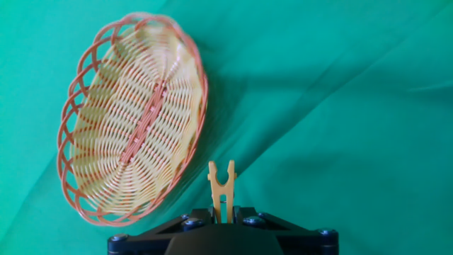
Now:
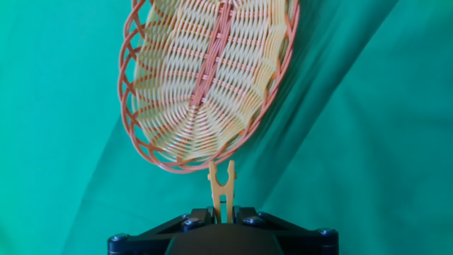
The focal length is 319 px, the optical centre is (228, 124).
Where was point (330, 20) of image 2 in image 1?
[242, 121]
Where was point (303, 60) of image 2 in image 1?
[216, 148]
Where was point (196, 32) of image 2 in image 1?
[134, 100]
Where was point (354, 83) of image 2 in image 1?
[254, 179]
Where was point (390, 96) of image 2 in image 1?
[279, 199]
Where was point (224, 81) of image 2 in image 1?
[151, 147]
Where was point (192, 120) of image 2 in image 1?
[120, 174]
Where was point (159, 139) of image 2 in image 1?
[87, 186]
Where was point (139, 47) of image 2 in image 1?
[81, 104]
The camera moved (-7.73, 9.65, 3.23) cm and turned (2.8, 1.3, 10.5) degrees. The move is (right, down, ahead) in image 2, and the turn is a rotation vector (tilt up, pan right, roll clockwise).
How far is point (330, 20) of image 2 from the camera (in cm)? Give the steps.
In image 1: (242, 121)
Lens distortion: small
Corrected for the turn = (242, 121) rotated by (-2.8, -1.3, -10.5) degrees = (235, 135)
Disparity in y = 135 − 20 = 115 px
Pixels from centre = 135 − 124 = 11 px
Depth = (focal length × move down − pixels from centre × move ahead) / disparity = (319 × 9.65 − 11 × 3.23) / 115 = (3078.35 − 35.53) / 115 = 3042.82 / 115 = 26.5 cm
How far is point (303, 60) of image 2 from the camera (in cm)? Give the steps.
In image 1: (216, 148)
Lens distortion: small
Corrected for the turn = (216, 148) rotated by (-2.8, -1.3, -10.5) degrees = (215, 166)
Disparity in y = 166 − 60 = 106 px
Pixels from centre = 166 − 124 = 42 px
Depth = (focal length × move down − pixels from centre × move ahead) / disparity = (319 × 9.65 − 42 × 3.23) / 106 = (3078.35 − 135.66) / 106 = 2942.69 / 106 = 27.8 cm
